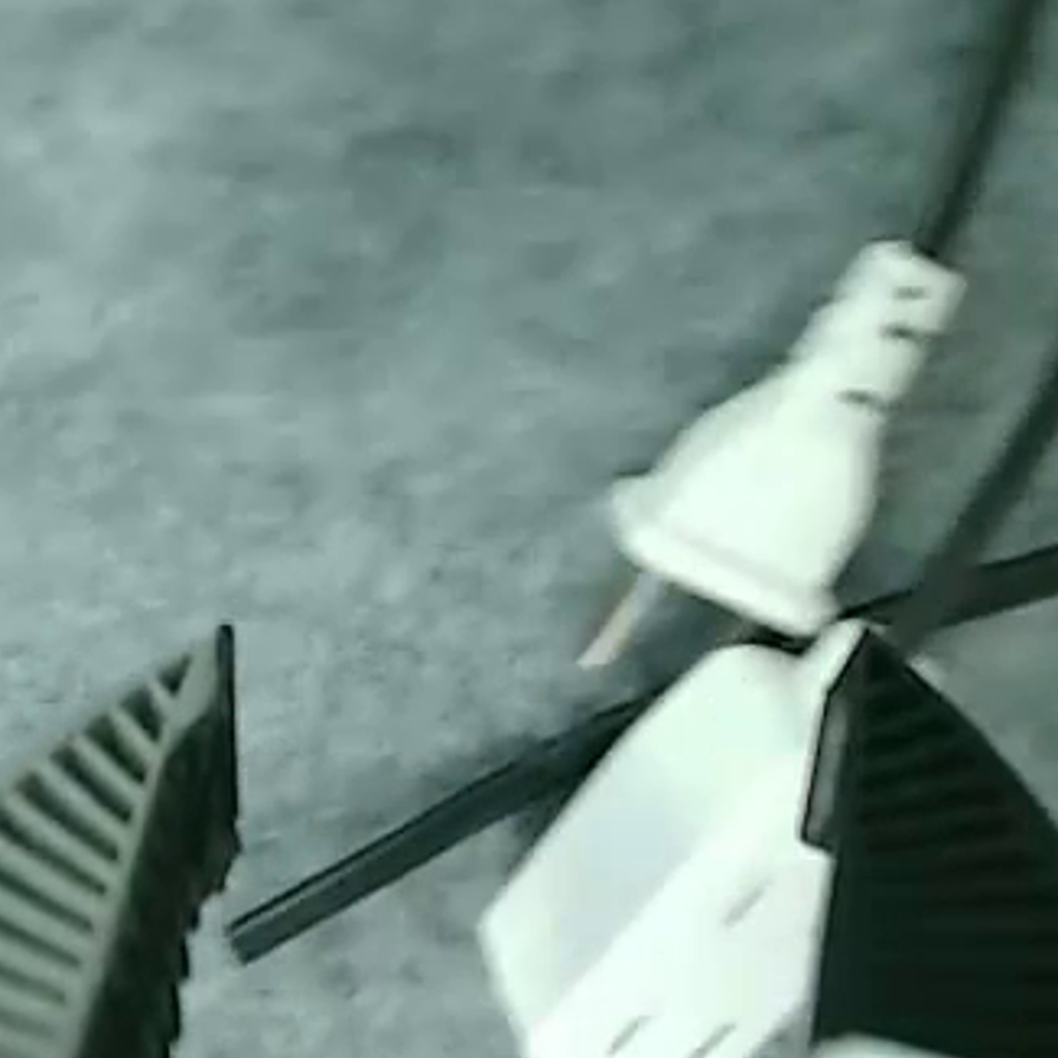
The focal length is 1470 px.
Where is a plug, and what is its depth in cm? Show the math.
Location: (753, 509)
Endpoints: (685, 431), (870, 504)
Apparent span = √((870 - 685)² + (504 - 431)²) = 199 px
True span ≈ 2.1 cm
Distance = focal length · true span / apparent span = 1470 · 2.1 / 199 = 15.5 cm
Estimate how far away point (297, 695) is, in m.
0.171
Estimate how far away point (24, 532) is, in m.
0.162
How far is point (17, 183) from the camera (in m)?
0.149
